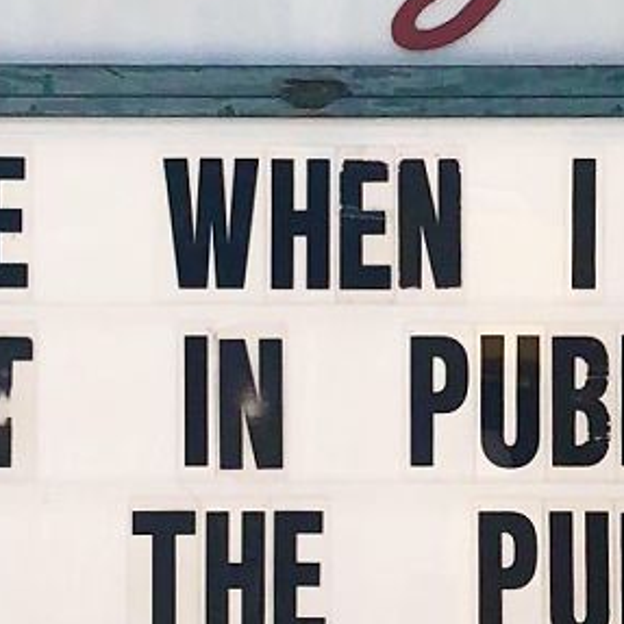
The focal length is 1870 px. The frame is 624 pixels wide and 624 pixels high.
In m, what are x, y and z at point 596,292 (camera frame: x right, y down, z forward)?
(0.67, -0.05, 4.40)

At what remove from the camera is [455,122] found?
438cm

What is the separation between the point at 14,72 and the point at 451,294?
45.1 inches

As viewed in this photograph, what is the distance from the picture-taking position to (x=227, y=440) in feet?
14.4

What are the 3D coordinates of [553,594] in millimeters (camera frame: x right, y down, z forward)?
(569, 666, 4422)

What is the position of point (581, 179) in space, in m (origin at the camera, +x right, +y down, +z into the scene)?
(0.63, -0.31, 4.40)

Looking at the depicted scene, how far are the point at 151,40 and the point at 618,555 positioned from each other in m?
1.64

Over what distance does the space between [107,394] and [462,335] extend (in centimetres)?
84

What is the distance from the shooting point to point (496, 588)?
174 inches

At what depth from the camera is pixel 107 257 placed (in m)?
4.38

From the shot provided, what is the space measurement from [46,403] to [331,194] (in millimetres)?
826

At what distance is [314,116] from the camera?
14.4ft

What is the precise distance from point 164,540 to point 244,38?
1.20m

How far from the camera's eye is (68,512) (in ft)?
14.4

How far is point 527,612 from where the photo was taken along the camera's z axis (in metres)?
4.43

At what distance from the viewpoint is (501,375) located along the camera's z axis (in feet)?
14.4

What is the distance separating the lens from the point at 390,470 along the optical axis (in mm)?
4414

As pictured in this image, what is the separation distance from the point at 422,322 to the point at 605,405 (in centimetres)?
47
